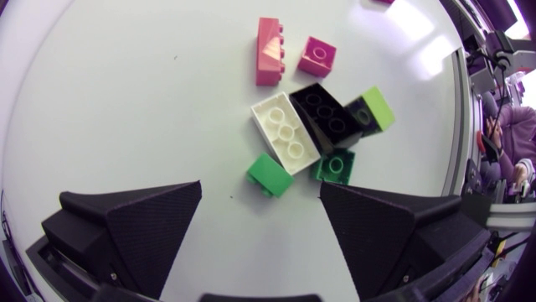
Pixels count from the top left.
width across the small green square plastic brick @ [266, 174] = 0.8 inches.
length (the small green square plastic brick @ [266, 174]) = 1.2 inches.
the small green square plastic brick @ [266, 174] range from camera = 5.3 inches.
